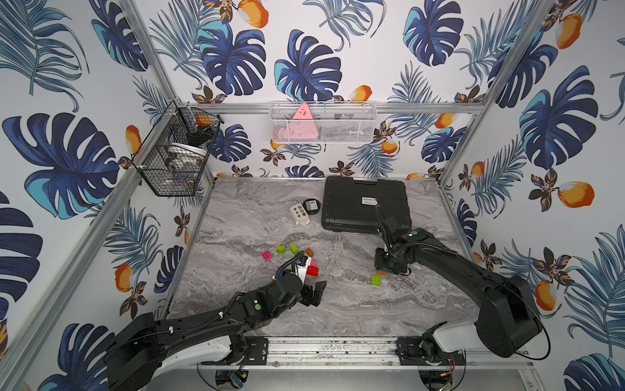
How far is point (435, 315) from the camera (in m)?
0.836
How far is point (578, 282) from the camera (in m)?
0.609
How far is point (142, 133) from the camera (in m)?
0.774
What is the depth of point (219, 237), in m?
1.034
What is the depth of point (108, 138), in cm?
64.7
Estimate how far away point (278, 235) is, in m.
1.040
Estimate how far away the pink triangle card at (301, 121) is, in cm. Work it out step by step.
True size ≈ 12.4 cm
Edges: (301, 104), (301, 138)
Size in the image = 138 - 104 = 34 px
Focal length ≈ 240 px
Distance = focal length × true size / size in the image = 240 × 12.4 / 34 = 87.5 cm
